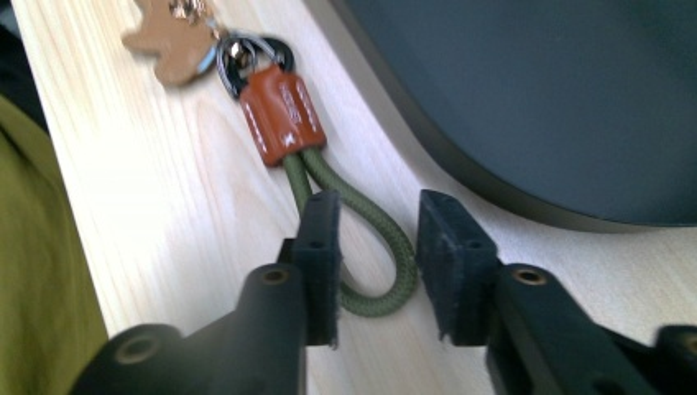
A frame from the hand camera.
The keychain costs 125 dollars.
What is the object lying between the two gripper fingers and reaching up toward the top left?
It is a keychain with a looped green cord.
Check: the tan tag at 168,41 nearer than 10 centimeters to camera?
Nope
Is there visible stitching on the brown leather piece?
Yes, the leather has light-coloured stitching on it.
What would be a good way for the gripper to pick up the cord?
Pinch the loop gently and lift slowly.
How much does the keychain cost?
125 dollars
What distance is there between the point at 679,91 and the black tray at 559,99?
Around 3.7 centimeters
